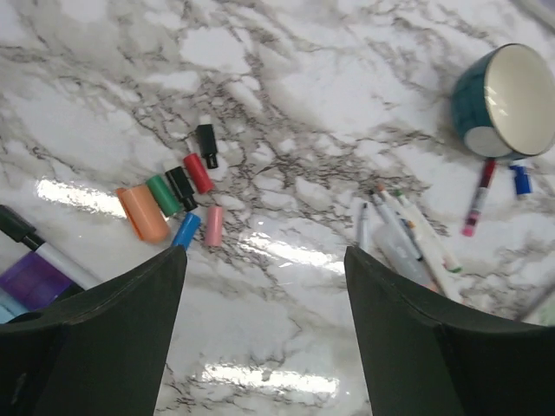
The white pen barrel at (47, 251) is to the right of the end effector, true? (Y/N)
N.

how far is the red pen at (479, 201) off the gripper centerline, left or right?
Right 22.7 cm.

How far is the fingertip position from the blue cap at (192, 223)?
About 12.1 cm.

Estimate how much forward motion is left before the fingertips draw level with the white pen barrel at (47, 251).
About 3.9 cm.

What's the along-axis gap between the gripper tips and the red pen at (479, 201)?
About 16.7 cm.

